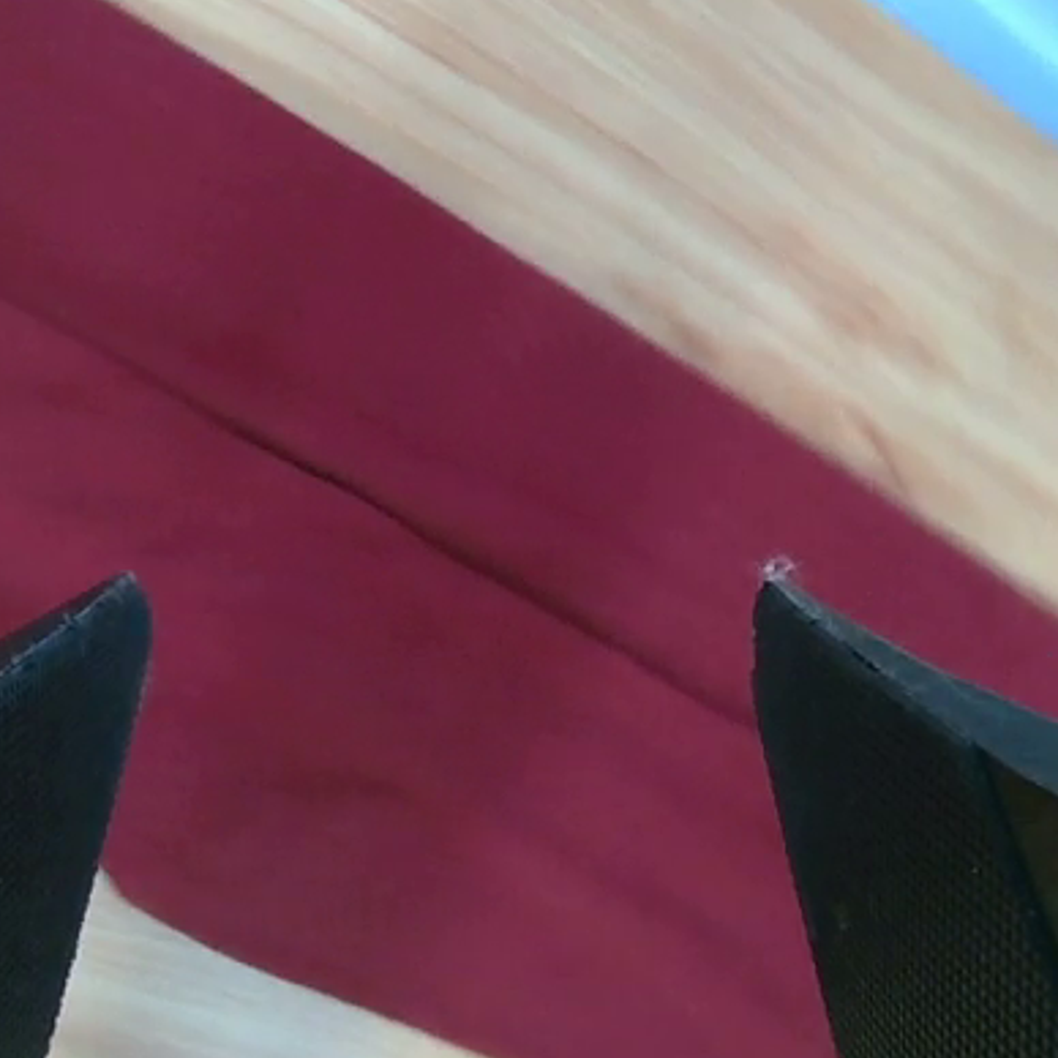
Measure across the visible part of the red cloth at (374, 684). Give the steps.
Real size ~ 21.1 cm
Edges: (218, 945), (596, 314)
Size in the image = sqrt((596 - 218)**2 + (945 - 314)**2) = 736 px
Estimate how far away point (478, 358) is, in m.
0.311
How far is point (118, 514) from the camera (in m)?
0.281
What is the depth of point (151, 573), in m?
0.285
